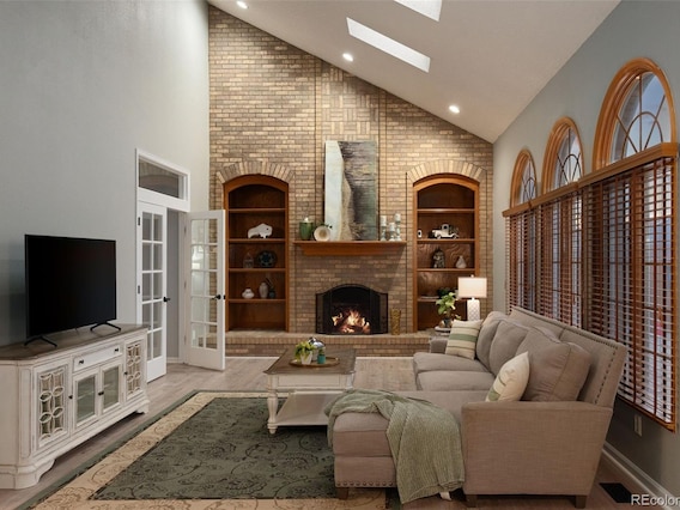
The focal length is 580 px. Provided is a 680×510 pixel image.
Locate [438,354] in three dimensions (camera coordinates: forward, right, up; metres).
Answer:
(5.61, 0.94, -0.96)

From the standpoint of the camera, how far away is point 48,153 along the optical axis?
458 cm

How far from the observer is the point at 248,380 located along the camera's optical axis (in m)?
6.76

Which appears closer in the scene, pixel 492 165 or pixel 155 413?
pixel 155 413

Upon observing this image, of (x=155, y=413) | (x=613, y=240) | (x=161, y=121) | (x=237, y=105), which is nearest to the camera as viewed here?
(x=613, y=240)

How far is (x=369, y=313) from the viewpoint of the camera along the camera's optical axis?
869cm

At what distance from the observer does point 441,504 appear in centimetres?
325

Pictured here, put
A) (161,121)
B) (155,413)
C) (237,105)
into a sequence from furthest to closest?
1. (237,105)
2. (161,121)
3. (155,413)

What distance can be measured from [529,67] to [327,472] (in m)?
4.05

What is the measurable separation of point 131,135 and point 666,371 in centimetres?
522

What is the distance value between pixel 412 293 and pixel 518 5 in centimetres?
492

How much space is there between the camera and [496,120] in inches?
296

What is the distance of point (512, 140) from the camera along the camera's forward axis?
735 centimetres

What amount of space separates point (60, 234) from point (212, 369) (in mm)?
3249

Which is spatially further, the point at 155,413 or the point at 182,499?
the point at 155,413

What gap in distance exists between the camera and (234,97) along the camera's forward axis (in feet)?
28.7

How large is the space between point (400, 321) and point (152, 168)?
13.6 feet

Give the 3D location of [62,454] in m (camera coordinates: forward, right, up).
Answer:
(3.91, -1.88, -1.35)

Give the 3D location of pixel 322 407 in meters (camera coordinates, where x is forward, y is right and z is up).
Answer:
(4.98, -0.15, -1.30)

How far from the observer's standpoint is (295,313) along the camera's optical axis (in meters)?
8.67

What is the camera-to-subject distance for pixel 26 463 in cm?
353

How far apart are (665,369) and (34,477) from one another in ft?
12.4

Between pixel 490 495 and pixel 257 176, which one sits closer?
pixel 490 495
